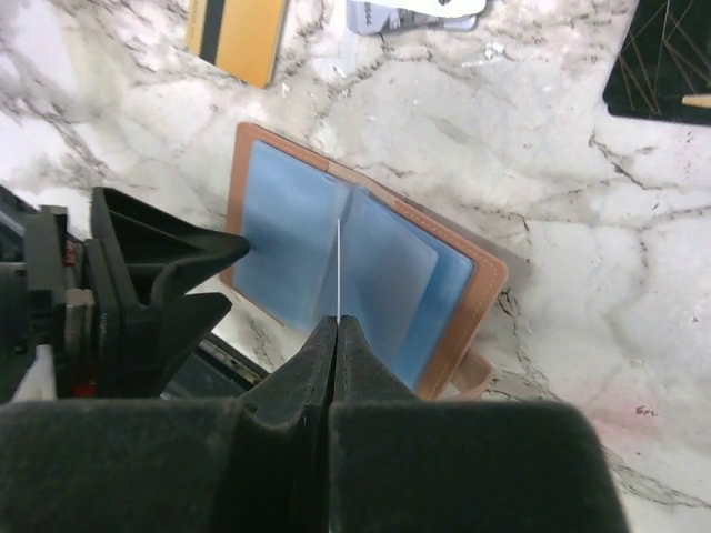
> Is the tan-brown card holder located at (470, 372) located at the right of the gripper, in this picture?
Yes
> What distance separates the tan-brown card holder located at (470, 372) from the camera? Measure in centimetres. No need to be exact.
20 cm
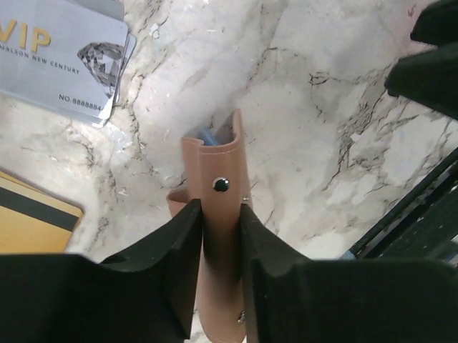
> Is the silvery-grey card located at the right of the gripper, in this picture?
No
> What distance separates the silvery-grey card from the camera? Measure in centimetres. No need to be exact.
15 cm
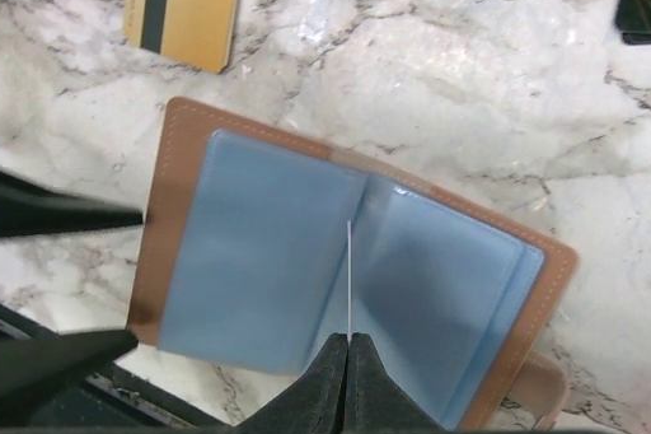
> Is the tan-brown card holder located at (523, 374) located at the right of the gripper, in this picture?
Yes
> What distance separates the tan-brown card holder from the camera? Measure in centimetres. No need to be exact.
19 cm
